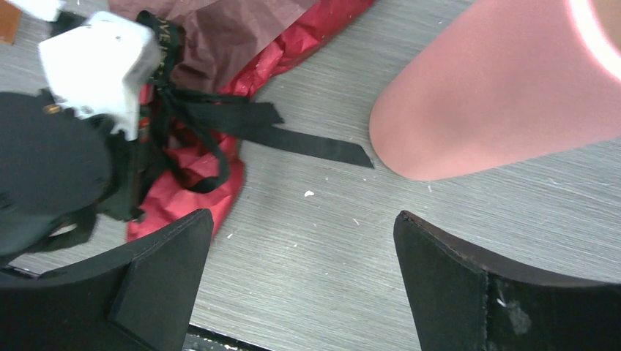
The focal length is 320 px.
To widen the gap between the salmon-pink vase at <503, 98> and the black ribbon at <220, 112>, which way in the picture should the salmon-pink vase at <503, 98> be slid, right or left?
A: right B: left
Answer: A
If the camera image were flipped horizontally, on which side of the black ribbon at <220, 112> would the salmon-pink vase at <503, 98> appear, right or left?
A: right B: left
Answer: B
